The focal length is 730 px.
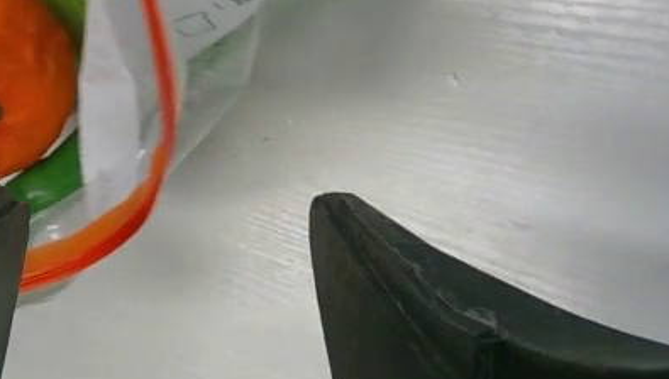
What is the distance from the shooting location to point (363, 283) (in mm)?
114

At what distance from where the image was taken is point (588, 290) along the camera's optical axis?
29.4 cm

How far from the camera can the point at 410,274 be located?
0.335 feet

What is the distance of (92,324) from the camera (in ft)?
1.201

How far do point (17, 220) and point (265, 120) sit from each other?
19.3 cm

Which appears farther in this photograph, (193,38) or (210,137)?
(210,137)

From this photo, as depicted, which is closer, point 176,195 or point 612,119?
point 612,119

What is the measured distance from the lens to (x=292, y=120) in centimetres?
31.9

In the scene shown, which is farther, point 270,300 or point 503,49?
point 270,300

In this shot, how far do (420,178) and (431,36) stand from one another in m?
0.056

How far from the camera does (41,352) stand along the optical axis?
379 millimetres

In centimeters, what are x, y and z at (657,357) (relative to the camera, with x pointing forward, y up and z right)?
(7.4, -1.5, 2.8)

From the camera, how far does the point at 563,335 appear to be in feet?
0.273

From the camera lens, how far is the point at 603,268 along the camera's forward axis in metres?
0.291

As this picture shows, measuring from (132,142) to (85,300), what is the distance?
0.720 ft

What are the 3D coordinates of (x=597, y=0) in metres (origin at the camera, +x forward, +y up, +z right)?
(0.278, 0.068, 0.091)

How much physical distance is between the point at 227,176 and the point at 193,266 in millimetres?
47

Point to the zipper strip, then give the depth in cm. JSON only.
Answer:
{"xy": [165, 90], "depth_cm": 17.1}
